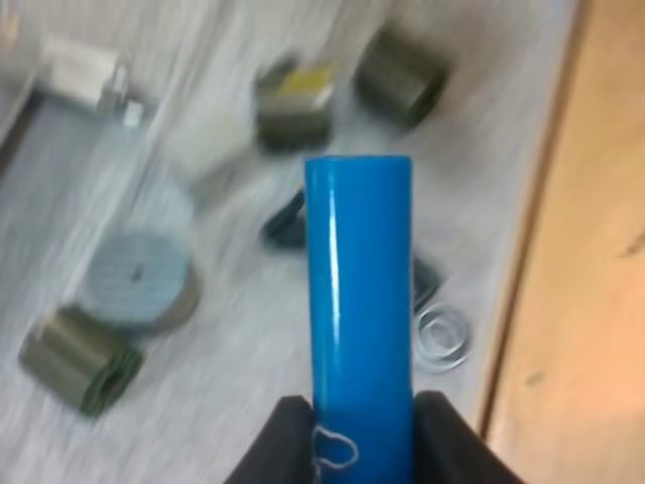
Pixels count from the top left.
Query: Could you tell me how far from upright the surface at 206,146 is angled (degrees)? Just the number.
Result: 89
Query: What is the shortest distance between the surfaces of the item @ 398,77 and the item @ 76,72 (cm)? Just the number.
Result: 13.1
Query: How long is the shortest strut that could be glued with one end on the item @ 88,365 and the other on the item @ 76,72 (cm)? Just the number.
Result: 11.5
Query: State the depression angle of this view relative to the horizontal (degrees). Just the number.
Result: 70
